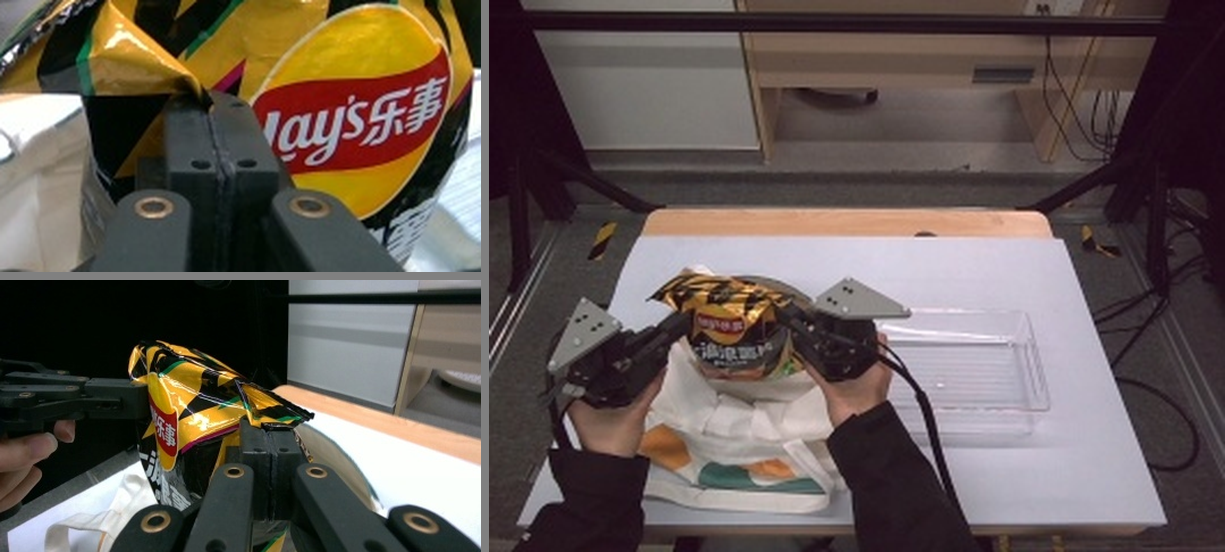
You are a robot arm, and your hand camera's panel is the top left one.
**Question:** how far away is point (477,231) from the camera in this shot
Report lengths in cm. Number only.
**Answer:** 40

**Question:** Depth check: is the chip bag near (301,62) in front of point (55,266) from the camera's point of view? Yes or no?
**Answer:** Yes.

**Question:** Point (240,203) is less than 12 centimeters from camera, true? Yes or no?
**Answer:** Yes.

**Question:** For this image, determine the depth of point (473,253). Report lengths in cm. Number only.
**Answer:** 28

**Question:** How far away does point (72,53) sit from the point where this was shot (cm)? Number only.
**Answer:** 11

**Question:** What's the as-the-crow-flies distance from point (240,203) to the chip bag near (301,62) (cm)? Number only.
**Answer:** 7

